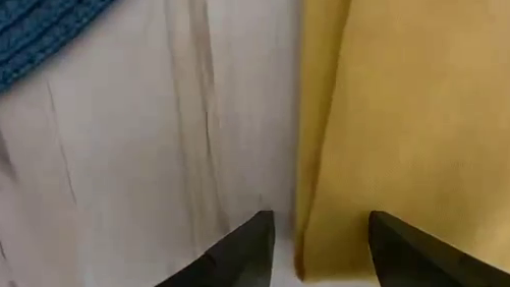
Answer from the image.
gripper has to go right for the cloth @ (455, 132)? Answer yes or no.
Yes
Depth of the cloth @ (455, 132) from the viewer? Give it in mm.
100 mm
